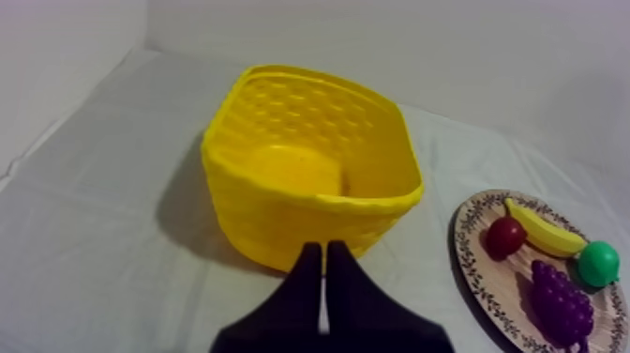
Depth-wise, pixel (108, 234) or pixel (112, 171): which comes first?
pixel (108, 234)
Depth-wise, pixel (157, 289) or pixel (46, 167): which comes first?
pixel (157, 289)
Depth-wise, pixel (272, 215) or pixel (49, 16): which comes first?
pixel (272, 215)
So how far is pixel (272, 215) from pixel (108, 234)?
about 178 millimeters
